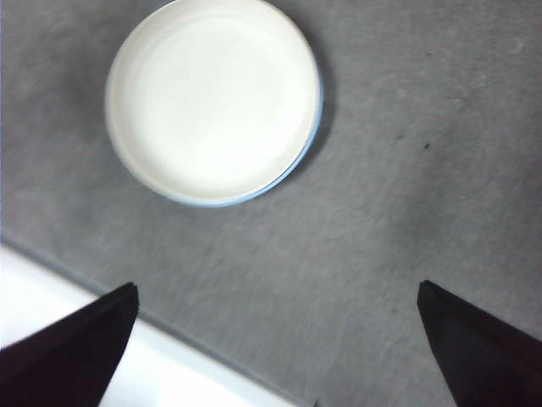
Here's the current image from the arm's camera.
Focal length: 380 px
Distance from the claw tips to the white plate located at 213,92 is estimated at 301 millimeters.
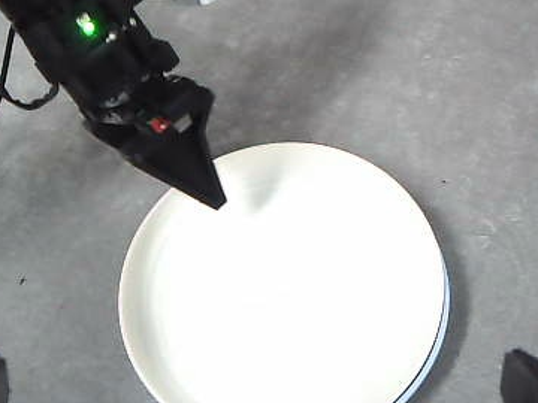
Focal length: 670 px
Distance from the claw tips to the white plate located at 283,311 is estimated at 315 millimeters.
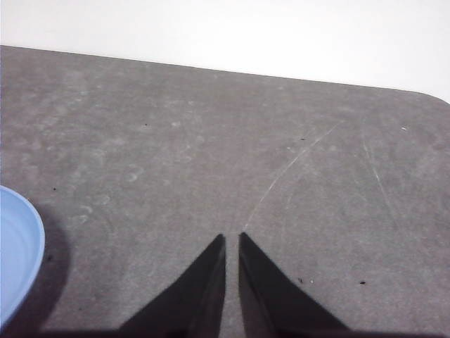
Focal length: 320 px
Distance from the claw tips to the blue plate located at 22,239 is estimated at 203 millimeters.
